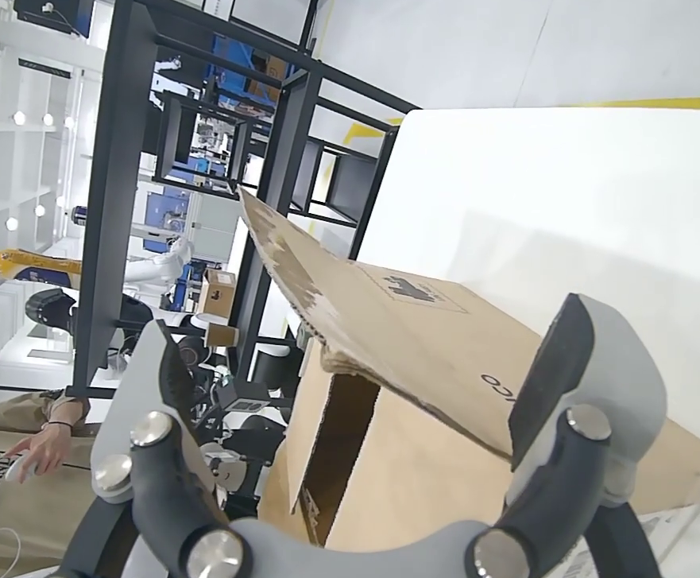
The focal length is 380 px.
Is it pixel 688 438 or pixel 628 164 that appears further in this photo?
pixel 628 164

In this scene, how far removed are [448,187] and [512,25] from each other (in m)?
1.231

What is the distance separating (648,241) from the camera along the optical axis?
0.255 metres

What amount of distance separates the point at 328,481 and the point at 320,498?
2.3 centimetres

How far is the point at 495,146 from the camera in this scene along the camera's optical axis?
1.412 feet

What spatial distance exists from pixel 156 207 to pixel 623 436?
384.8 centimetres

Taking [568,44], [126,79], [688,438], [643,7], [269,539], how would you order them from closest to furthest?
[269,539] < [688,438] < [126,79] < [643,7] < [568,44]

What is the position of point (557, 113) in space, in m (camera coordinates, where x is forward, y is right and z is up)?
(0.352, 0.202, 0.170)

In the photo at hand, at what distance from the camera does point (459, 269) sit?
1.507 ft

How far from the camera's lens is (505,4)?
1.354 m

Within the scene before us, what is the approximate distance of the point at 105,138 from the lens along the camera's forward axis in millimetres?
678

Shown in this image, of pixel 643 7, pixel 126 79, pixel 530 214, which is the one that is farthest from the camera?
pixel 643 7

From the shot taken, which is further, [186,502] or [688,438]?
[688,438]

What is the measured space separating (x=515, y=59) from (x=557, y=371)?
1.533 metres

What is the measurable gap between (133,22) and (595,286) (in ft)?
2.585

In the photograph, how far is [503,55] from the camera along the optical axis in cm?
132.6

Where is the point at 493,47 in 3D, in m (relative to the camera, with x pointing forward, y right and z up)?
(1.383, 0.543, 0.921)

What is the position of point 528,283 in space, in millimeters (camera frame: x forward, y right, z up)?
(356, 170, 2)

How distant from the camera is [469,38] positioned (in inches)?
60.32

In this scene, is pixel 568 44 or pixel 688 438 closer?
pixel 688 438

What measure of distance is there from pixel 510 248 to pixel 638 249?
0.432ft

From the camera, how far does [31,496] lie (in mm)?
816

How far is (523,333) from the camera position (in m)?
0.318
